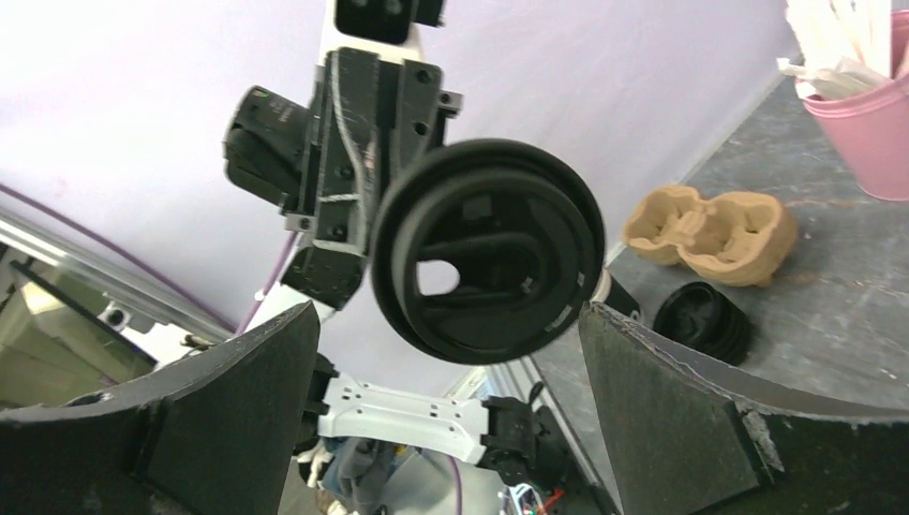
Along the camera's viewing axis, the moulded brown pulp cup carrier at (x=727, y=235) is 0.576 m out.
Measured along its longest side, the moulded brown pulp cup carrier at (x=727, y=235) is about 0.211 m.
